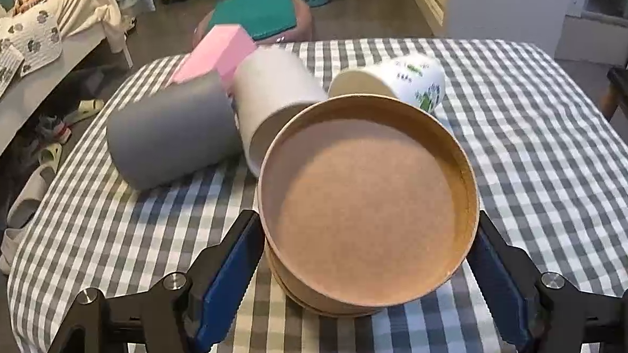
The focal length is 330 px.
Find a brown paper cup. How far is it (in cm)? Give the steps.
Pixel: (370, 196)
Edges: (261, 220), (476, 185)
Span in the image = sqrt((476 - 261)**2 + (220 - 185)**2) = 218 px
Physical span ~ 7.2 cm
Distance = focal length * physical span / span in the image = 330 * 7.2 / 218 = 10.9 cm
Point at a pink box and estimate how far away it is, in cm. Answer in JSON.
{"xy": [227, 44], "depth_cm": 30.0}
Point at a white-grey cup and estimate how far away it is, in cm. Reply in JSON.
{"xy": [272, 83], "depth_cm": 21.6}
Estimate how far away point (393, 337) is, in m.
0.148
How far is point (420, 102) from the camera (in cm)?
23.6
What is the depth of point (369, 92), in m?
0.222
